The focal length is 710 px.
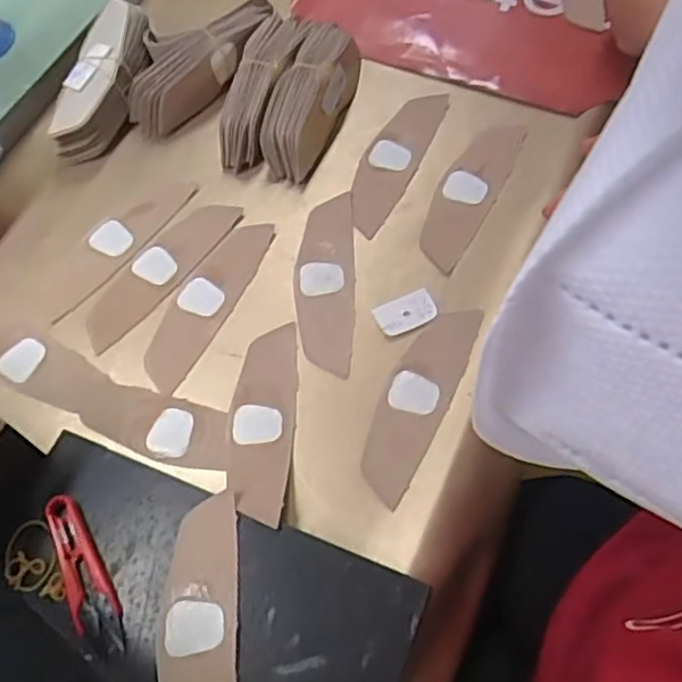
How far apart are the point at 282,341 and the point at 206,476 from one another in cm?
12.8

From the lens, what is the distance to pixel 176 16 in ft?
2.507

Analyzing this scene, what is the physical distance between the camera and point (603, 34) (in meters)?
0.721

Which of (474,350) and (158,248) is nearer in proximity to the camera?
(474,350)

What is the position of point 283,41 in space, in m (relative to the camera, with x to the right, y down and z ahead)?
(-0.055, -0.285, 0.674)

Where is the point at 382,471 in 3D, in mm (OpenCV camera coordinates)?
(31, 99, 538)

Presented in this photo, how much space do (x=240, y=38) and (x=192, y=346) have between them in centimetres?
31.1

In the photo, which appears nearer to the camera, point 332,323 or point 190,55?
point 332,323

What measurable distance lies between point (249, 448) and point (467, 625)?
0.700 feet

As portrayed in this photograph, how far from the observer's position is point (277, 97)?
647 mm

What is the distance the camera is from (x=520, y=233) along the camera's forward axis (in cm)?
62.2

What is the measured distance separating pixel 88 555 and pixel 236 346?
196 mm

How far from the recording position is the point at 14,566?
1.609 feet

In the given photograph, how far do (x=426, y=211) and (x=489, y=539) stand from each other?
0.288 meters

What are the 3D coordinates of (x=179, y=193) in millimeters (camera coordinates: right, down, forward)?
(-151, -137, 662)

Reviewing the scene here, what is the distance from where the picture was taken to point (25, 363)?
0.588 m

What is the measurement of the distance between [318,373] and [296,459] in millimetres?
76

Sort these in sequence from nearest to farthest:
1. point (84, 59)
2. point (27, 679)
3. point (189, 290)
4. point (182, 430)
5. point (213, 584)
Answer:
point (27, 679), point (213, 584), point (182, 430), point (189, 290), point (84, 59)

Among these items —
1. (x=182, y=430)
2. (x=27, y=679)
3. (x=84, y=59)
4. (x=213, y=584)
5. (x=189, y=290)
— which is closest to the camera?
(x=27, y=679)

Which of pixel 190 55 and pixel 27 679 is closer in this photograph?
pixel 27 679

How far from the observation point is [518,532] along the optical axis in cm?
61.9

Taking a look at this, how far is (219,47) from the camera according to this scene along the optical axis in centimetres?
67.7

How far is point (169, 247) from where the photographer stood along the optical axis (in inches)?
24.96
